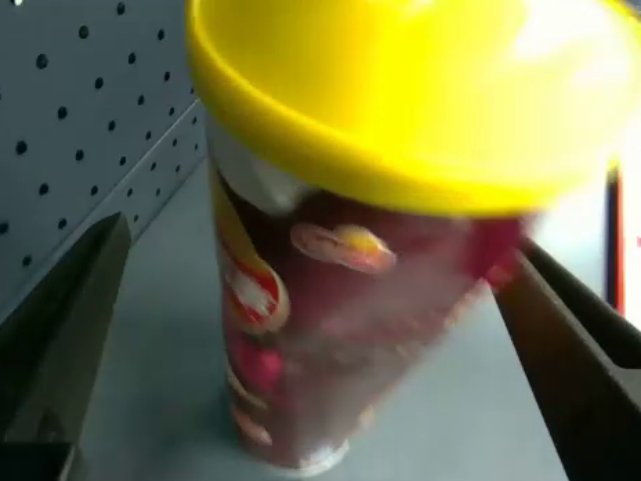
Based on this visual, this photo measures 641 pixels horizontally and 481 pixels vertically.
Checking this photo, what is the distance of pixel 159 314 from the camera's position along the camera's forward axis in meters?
0.253

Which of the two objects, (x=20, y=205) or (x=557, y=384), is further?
(x=20, y=205)

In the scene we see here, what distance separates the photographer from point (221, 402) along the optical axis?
228mm

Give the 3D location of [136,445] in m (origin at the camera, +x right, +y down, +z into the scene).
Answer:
(-0.090, 0.100, 0.209)

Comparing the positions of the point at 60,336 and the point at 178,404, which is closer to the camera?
the point at 60,336

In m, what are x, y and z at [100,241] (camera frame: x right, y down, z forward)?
(-0.053, 0.000, 0.104)

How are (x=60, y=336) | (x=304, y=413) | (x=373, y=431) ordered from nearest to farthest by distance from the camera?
(x=60, y=336) → (x=304, y=413) → (x=373, y=431)

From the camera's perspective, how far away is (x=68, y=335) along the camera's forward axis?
0.267 feet

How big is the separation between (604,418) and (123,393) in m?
0.212

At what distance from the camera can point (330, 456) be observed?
21.1 centimetres

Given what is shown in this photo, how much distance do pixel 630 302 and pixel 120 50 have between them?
33.8 centimetres

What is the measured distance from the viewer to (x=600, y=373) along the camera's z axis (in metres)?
0.082

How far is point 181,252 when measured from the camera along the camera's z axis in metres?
0.284

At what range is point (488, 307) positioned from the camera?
0.281 m

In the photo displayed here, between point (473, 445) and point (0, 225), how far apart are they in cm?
24.4

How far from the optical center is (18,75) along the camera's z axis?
0.164 m

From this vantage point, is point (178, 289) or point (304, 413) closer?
point (304, 413)

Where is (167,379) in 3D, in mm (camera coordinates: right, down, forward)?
(-81, 74, 231)

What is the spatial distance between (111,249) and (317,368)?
0.058m

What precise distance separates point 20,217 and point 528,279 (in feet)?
0.648

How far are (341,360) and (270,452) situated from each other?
0.348ft

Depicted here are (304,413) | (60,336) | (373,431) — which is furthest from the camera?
(373,431)

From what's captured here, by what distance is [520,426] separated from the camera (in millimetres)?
239
